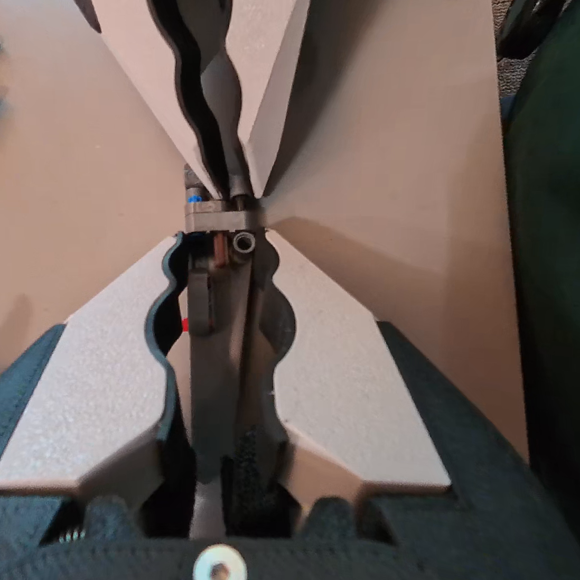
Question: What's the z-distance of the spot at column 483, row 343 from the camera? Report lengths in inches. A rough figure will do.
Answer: Somewhere near 6 inches.

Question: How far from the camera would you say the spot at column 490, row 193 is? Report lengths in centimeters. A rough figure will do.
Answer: I'd estimate 15 centimeters.

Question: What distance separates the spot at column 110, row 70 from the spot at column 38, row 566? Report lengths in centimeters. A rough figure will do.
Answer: roughly 19 centimeters

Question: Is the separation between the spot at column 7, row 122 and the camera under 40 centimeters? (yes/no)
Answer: yes

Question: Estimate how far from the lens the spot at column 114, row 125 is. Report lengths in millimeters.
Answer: 169 millimeters, roughly.

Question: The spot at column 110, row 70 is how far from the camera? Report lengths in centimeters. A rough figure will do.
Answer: Around 17 centimeters.

